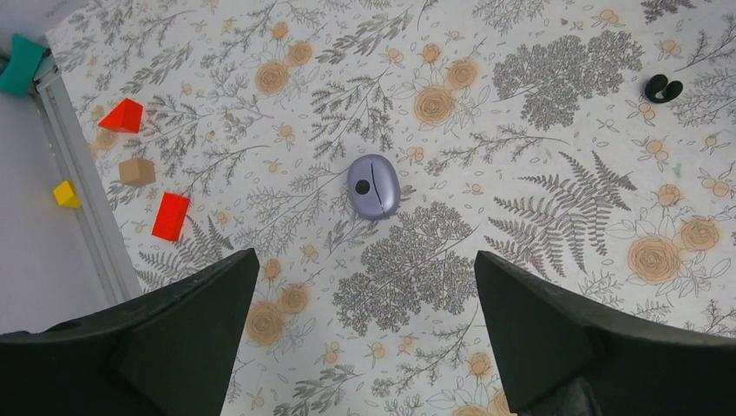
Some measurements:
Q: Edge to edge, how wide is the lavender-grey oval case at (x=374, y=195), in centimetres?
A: 4.6
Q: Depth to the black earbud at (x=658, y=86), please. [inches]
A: 12.6
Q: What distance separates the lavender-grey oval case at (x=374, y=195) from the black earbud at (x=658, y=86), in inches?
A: 10.5
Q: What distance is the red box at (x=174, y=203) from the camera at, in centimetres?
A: 40.8
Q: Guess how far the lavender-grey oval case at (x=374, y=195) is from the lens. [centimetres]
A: 34.6
